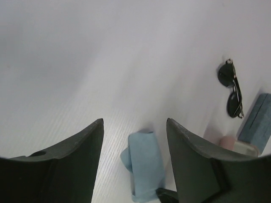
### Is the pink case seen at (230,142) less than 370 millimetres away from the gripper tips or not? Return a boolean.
true

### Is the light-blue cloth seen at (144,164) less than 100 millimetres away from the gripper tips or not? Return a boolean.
false

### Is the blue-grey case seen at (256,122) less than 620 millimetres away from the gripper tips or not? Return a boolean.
true

